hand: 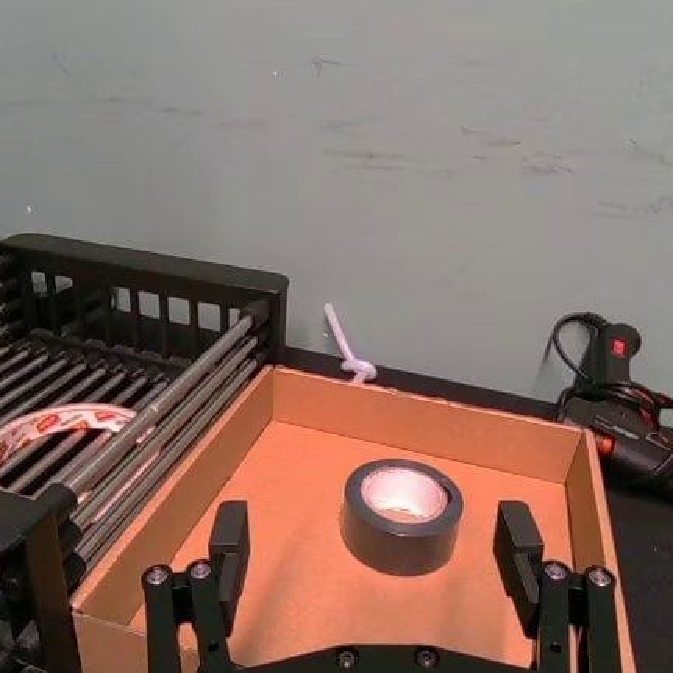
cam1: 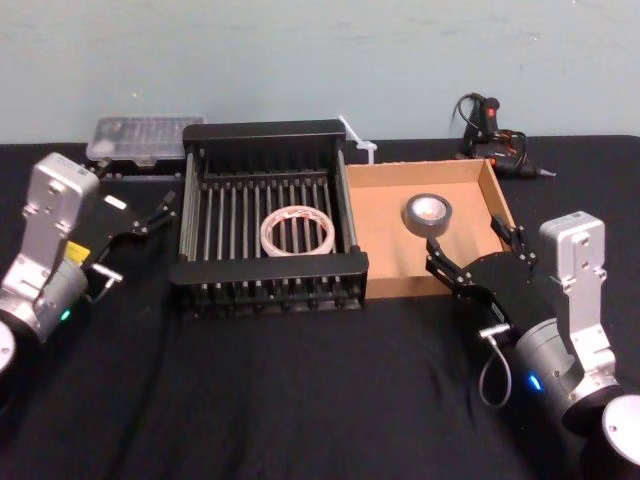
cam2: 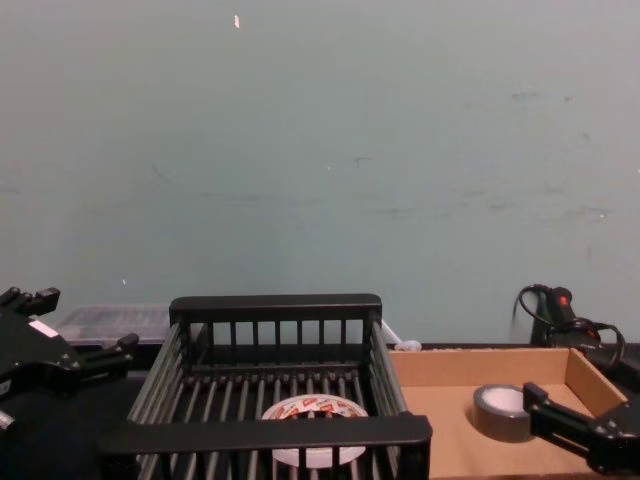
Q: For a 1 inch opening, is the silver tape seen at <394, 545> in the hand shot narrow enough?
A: no
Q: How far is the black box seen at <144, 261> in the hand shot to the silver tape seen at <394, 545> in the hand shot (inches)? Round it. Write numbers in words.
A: ten inches
